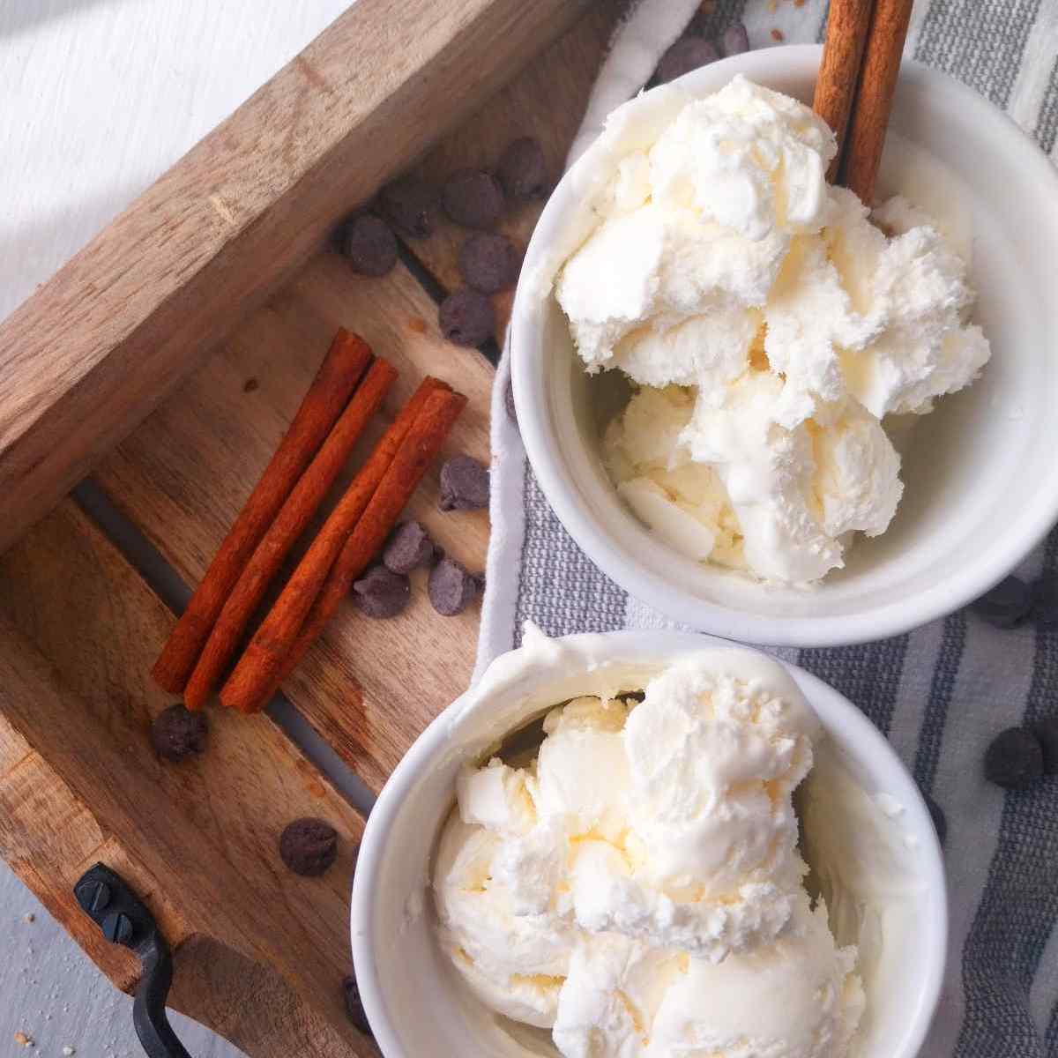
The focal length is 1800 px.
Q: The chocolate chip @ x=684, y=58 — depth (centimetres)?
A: 34.1
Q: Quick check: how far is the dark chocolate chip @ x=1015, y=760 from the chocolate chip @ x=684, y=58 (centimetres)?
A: 14.5
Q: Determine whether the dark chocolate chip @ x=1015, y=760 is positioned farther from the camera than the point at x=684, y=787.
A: Yep
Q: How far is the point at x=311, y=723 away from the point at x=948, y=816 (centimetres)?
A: 12.3
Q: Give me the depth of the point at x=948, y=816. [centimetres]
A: 34.2
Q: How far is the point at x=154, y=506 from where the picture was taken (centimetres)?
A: 34.6
